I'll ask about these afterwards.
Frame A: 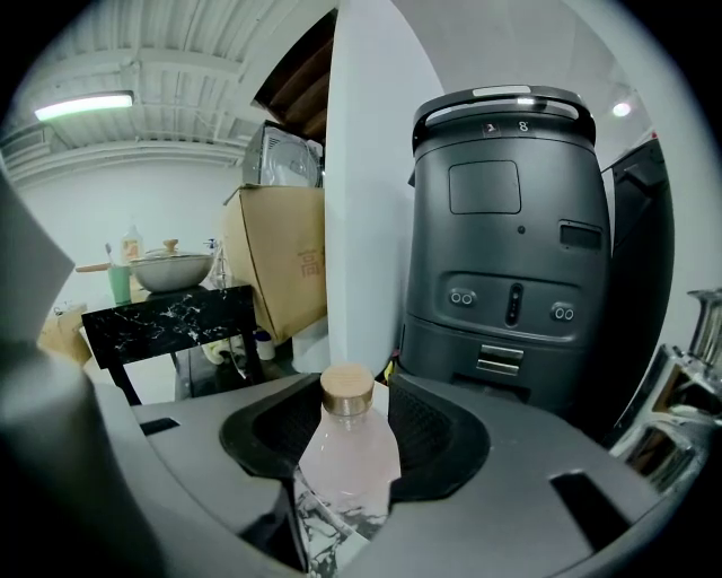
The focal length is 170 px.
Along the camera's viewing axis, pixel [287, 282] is 49.9 cm out.
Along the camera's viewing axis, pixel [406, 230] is 75.5 cm out.
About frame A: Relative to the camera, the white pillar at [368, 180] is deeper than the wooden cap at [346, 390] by 43.0 cm.
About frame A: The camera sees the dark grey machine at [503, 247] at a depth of 29.3 cm.
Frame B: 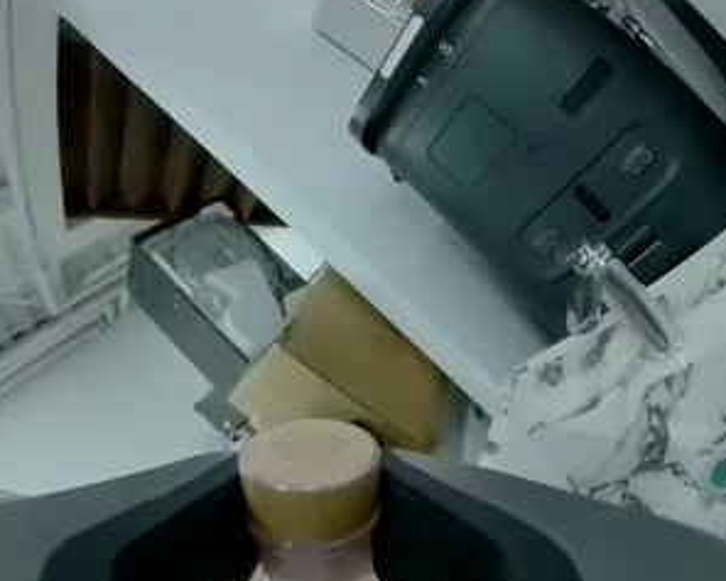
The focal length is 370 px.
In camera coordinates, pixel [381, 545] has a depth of 9.5 cm.
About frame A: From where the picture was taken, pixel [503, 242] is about 29.1 cm away.
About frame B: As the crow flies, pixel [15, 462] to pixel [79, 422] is 57.5 cm.
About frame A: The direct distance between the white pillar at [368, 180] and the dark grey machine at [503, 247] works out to 44.6 cm.
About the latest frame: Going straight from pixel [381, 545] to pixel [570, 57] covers 75.6 cm.
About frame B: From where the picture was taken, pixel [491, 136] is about 67.8 cm away.
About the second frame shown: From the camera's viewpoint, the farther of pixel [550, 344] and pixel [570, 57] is pixel [550, 344].
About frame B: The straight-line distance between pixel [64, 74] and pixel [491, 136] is 196.8 cm.
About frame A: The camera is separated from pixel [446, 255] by 38.5 cm.
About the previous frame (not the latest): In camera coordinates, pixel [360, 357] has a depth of 61.1 cm.
